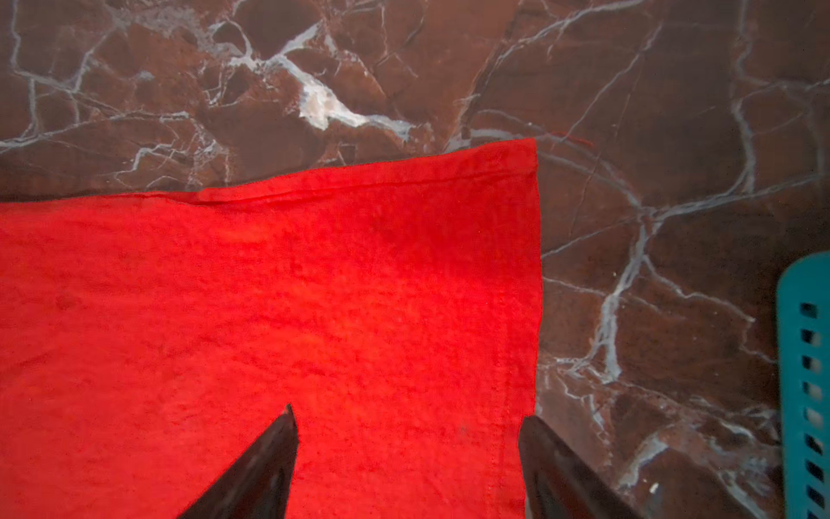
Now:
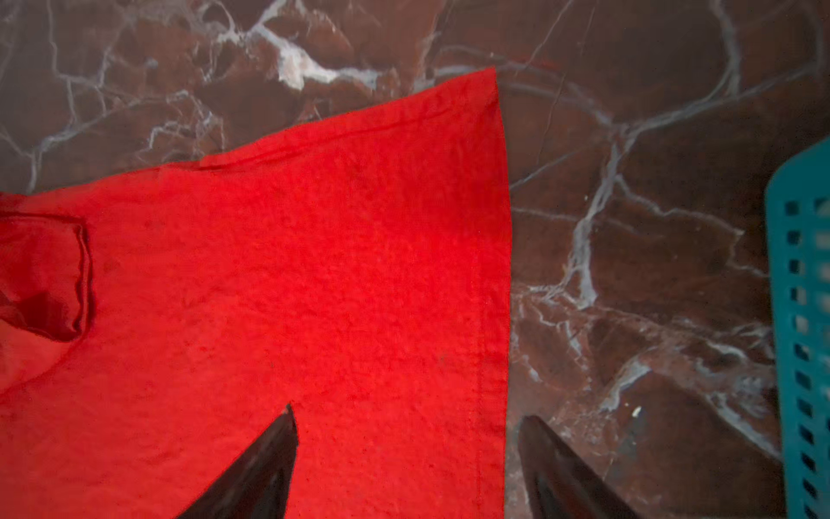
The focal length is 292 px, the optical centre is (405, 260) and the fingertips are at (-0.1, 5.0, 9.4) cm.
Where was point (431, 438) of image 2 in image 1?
[446, 514]
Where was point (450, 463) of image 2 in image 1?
out of view
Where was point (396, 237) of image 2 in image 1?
[420, 297]
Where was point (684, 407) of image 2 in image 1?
[697, 484]
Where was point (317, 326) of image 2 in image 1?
[323, 387]
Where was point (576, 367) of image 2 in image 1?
[598, 441]
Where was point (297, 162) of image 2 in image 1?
[315, 208]
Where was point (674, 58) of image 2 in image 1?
[699, 152]
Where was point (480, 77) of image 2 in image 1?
[521, 145]
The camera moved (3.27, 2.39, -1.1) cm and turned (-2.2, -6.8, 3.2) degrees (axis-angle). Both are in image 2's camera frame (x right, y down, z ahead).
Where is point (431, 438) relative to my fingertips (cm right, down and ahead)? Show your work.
In image 1: (446, 514)
Lens distortion: small
With the camera's turn undone = (446, 514) rotated by (2.2, 6.8, -3.2) degrees = (494, 498)
Shift in x = 494 - 431 = 63 px
Pixels from centre = 494 - 405 = 89 px
Depth = (focal length · move right - pixels from centre · move ahead) / shift = (292 · 3.27 - 89 · (-1.1)) / 63 = (954.84 - (-97.9)) / 63 = 1052.74 / 63 = 16.7 cm
Right of the camera ≈ 1.5 cm
Down from the camera ≈ 9.5 cm
From the fingertips = (right, down, depth) - fingertips = (1.5, 9.5, 16.7) - (-0.1, 5.0, 9.4) = (1.6, 4.5, 7.3) cm
Between the fingers? no
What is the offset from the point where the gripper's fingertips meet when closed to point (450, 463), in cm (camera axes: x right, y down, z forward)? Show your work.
In image 1: out of view, so can't triangulate
Depth by eye ≈ 16.9 cm
Right of the camera ≈ 2.6 cm
Down from the camera ≈ 11.0 cm
From the fingertips = (right, down, depth) - fingertips = (2.6, 11.0, 16.9) - (-0.1, 5.0, 9.4) = (2.7, 6.0, 7.5) cm
Between the fingers? no
